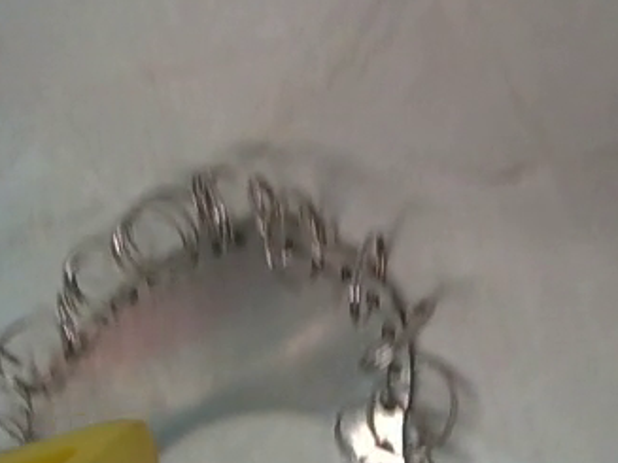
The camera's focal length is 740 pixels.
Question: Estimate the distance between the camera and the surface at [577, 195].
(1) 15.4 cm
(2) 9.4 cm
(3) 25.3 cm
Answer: (1)

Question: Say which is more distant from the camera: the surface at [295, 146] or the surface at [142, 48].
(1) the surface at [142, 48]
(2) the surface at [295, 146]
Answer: (1)

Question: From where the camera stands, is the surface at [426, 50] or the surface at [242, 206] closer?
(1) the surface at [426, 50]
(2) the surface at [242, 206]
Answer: (1)

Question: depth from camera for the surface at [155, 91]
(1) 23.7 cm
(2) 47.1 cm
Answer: (1)

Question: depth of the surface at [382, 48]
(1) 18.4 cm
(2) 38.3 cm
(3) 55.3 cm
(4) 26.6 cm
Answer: (1)

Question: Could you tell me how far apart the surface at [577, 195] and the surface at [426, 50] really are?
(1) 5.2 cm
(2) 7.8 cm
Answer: (1)

